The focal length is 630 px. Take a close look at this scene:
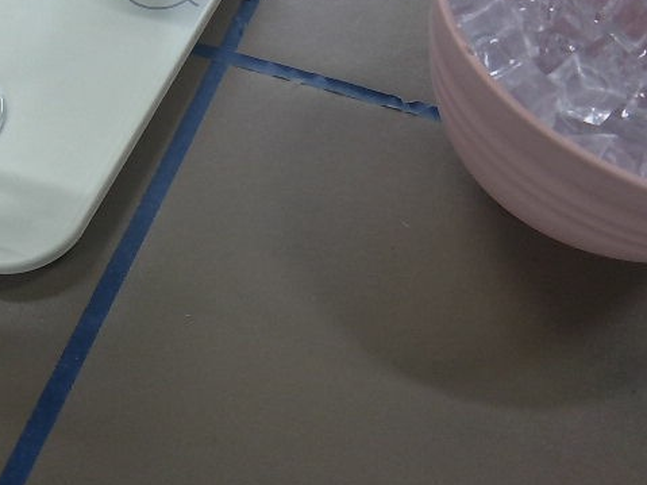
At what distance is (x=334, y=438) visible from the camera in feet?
0.816

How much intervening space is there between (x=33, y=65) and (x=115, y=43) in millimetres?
45

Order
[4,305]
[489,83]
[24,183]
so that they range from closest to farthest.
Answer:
[489,83] < [4,305] < [24,183]

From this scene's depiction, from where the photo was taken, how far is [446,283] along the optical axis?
0.291 metres

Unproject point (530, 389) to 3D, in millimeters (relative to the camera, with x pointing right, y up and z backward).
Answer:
(87, -62, -269)

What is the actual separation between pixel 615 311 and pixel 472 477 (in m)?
0.106

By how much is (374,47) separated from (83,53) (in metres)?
0.161

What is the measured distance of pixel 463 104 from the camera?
0.243 m

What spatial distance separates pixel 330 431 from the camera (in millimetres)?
250

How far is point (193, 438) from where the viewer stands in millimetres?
242

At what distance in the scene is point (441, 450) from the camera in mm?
251

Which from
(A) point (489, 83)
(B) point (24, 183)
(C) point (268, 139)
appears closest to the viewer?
(A) point (489, 83)

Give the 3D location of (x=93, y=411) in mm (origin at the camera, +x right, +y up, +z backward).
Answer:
(-91, -67, -242)

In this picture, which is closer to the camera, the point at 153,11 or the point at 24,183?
the point at 24,183

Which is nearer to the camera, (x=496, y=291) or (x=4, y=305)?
(x=4, y=305)

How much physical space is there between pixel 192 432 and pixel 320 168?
0.469 feet

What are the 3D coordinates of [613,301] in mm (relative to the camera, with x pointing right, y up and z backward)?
(132, -27, -296)

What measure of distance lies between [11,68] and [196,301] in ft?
0.554

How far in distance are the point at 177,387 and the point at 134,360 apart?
0.022 m

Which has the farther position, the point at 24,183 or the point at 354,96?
the point at 354,96

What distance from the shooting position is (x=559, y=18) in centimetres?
30.5

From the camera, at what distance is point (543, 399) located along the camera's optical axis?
0.879ft

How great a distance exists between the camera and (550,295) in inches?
11.57
